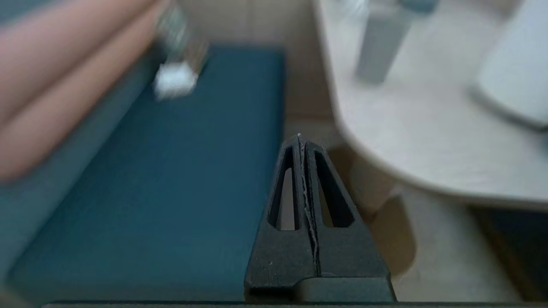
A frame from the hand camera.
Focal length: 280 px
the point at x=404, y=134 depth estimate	17 inches
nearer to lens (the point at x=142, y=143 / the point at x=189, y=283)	the point at x=189, y=283
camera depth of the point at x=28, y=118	19 inches
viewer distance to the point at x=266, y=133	34 inches
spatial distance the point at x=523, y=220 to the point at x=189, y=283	44 inches
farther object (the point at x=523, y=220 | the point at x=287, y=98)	the point at x=287, y=98
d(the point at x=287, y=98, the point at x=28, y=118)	51 inches
